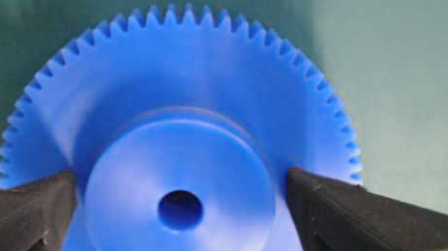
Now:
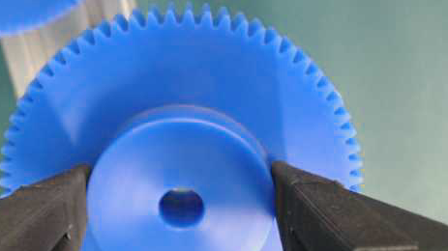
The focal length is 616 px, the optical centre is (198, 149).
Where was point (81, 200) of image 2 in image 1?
moved
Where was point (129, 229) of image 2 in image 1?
moved
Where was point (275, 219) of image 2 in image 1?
moved
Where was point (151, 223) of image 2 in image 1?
moved
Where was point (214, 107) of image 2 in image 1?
moved
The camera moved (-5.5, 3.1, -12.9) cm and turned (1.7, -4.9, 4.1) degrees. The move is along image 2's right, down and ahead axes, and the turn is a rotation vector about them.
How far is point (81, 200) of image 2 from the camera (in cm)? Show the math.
Match in image 1: it moved, so can't triangulate
Estimated depth ≈ 16.1 cm
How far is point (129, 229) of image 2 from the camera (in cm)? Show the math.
Match in image 1: it moved, so can't triangulate
Estimated depth ≈ 16.0 cm
